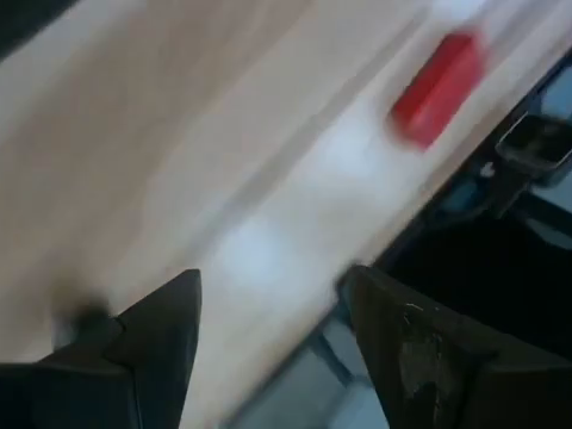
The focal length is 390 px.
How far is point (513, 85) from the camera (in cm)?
29.2
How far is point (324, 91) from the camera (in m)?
0.192
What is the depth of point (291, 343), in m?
0.278
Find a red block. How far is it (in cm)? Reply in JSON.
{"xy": [447, 79], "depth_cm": 21.4}
